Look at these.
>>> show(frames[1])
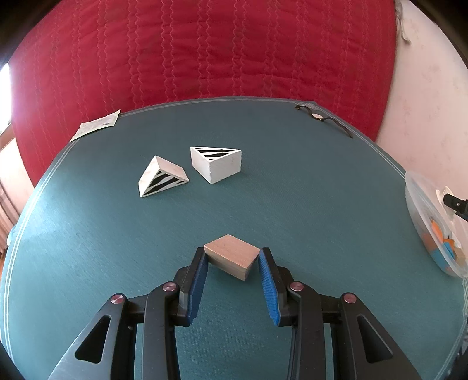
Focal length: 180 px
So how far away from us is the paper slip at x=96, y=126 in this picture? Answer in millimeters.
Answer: approximately 331 millimeters
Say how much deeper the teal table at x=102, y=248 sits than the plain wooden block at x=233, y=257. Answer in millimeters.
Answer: approximately 24 millimeters
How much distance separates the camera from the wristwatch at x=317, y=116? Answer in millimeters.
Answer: approximately 384 millimeters
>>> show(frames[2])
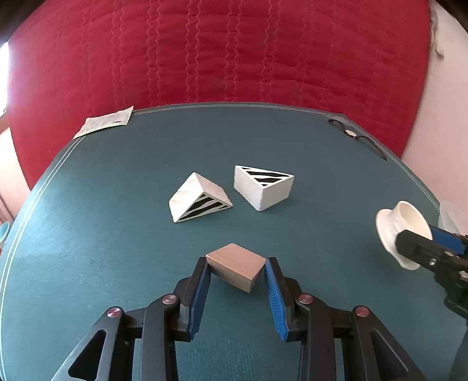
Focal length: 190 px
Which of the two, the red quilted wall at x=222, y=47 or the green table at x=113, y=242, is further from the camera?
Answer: the red quilted wall
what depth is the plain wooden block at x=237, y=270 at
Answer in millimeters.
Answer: approximately 101 millimeters
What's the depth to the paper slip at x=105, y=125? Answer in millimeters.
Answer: approximately 344 millimeters
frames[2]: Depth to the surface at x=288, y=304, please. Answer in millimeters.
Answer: approximately 71 millimeters
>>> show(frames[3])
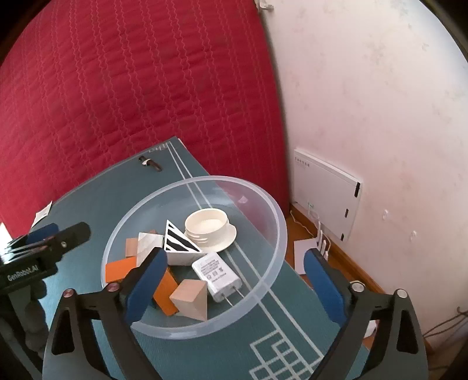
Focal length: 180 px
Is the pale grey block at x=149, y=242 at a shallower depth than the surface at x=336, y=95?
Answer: yes
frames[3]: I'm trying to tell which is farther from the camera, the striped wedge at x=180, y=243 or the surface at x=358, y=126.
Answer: the surface at x=358, y=126
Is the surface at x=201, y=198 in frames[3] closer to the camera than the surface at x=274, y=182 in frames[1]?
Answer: no
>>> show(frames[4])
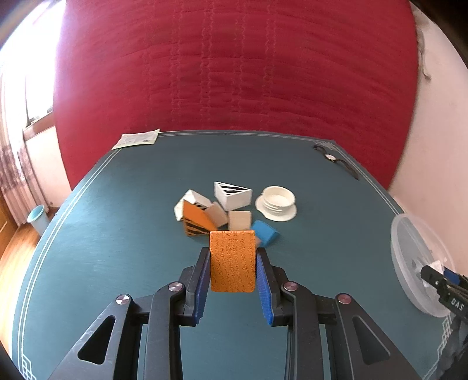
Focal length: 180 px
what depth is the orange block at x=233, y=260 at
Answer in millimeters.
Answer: approximately 108 millimeters
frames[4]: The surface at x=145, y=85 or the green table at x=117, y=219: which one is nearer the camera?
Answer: the green table at x=117, y=219
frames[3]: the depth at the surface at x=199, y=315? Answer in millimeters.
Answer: approximately 132 millimeters
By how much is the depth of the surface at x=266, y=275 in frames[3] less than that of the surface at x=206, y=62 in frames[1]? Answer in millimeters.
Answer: 253 millimeters
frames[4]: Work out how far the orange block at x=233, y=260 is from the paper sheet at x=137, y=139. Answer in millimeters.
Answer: approximately 530 millimeters
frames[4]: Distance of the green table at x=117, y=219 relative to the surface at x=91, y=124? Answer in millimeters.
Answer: approximately 566 millimeters
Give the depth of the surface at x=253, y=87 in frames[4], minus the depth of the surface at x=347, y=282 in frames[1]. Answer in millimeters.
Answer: 366 millimeters
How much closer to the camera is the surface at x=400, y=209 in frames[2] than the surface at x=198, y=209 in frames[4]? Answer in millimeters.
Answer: 120 millimeters
